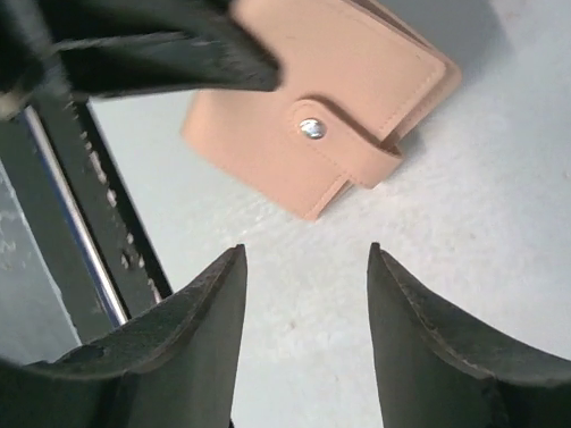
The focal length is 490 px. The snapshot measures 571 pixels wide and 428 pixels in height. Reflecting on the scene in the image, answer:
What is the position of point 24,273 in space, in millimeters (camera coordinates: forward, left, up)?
(437, 226, -51)

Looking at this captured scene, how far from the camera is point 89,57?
0.605ft

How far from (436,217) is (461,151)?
0.099 feet

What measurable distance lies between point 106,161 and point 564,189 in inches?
10.82

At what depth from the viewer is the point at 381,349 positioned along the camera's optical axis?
0.408 feet

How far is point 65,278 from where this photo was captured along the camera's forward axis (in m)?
0.40

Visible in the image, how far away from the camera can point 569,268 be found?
0.18m

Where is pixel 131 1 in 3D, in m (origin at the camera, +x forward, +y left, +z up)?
(0.165, 0.052, 0.072)

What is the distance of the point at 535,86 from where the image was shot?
0.17m

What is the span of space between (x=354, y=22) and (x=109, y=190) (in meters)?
0.23

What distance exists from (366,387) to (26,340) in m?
0.36

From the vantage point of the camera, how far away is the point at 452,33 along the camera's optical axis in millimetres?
180

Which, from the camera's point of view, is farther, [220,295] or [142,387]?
[220,295]

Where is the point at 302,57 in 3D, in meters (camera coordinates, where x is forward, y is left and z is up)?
(0.175, -0.006, 0.056)

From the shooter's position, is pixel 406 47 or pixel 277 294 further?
pixel 277 294

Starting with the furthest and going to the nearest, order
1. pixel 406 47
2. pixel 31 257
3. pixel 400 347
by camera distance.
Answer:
pixel 31 257 > pixel 406 47 > pixel 400 347

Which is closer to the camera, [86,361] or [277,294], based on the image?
[86,361]

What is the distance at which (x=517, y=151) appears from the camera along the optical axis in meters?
0.18

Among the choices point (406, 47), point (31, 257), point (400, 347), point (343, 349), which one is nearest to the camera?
point (400, 347)

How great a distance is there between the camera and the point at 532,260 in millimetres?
185

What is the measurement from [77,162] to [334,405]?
23.7cm

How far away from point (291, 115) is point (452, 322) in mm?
123

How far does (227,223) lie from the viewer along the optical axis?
0.918 ft
